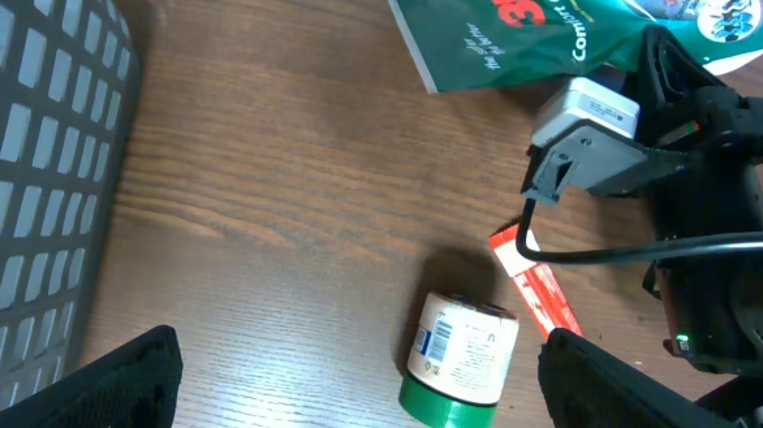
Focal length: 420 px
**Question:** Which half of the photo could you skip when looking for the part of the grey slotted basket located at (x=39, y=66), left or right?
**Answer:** right

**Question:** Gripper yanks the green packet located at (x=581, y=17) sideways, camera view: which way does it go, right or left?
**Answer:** left

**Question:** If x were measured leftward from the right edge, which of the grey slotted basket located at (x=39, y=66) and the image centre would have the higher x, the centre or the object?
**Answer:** the object

